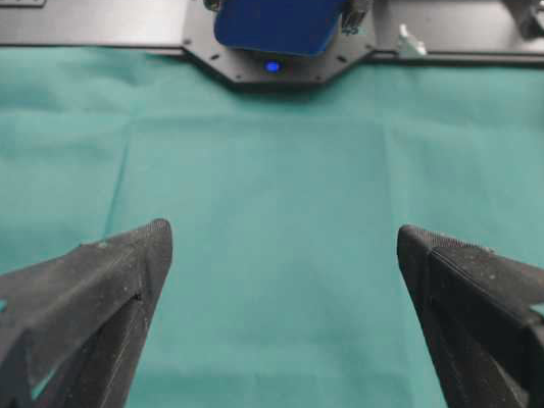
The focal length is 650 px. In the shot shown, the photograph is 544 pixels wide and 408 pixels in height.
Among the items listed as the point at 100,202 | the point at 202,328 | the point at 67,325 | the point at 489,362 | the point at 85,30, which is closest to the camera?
the point at 67,325

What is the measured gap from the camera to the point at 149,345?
0.478 m

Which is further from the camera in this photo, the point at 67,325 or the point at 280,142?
the point at 280,142

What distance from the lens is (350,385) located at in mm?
458

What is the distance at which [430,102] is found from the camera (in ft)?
2.121

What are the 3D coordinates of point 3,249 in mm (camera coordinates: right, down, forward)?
(-217, 37, 528)

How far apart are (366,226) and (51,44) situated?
38.8 centimetres

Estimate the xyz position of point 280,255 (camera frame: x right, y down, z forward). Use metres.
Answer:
(0.007, 0.042, 0.527)

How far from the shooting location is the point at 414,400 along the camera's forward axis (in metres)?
0.451

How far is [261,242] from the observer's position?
535 mm

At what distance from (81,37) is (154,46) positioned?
0.300 feet

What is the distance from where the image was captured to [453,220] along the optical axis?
55.4 cm

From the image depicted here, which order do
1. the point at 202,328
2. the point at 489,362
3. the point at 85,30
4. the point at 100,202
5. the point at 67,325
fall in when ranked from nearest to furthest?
1. the point at 67,325
2. the point at 489,362
3. the point at 202,328
4. the point at 100,202
5. the point at 85,30

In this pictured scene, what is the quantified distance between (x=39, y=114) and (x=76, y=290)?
1.836 ft

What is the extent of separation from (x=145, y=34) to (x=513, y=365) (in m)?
0.674

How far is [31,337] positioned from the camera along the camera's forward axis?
0.094 meters

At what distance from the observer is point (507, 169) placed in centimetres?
59.2

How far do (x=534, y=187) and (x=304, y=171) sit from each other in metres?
0.207

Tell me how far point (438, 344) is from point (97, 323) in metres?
0.070

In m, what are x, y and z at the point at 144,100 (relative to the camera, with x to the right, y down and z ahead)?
(-0.125, -0.102, 0.642)

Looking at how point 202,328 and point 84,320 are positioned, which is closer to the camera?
point 84,320

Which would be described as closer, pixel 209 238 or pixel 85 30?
pixel 209 238

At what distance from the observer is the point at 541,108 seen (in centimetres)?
64.4
